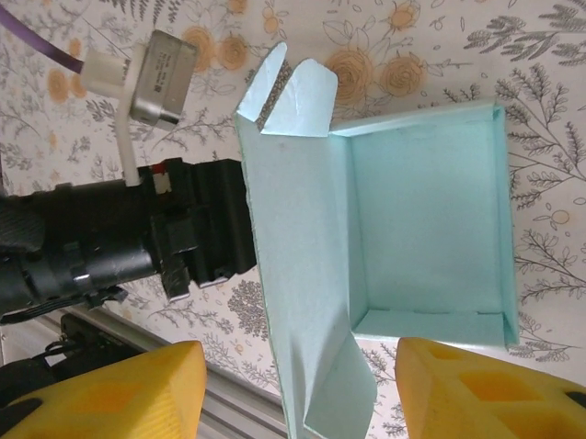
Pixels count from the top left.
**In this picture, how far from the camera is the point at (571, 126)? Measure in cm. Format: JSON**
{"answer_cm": 21.3}

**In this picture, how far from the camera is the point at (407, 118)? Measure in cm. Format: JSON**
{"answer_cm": 23.4}

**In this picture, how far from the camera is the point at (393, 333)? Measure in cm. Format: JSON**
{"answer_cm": 26.5}

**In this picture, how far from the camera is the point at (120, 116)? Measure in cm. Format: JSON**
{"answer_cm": 17.8}

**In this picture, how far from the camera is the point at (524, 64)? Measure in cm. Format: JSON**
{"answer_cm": 21.7}

